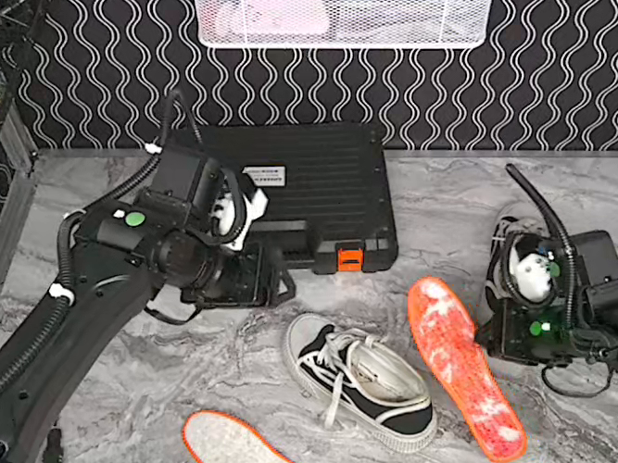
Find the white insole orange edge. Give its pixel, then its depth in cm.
(231, 448), 89.1 cm
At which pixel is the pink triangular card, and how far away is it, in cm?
(301, 8), 88.9 cm
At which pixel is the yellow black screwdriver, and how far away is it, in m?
(52, 446), 0.884 m
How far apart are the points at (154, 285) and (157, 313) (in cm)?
7.6
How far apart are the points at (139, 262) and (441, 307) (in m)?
0.449
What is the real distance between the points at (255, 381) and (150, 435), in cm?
15.4
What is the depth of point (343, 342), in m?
0.910
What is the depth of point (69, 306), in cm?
50.7
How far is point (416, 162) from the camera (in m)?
1.229
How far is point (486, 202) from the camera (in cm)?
116.7
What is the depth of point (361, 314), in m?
1.029
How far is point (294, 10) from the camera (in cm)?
89.1
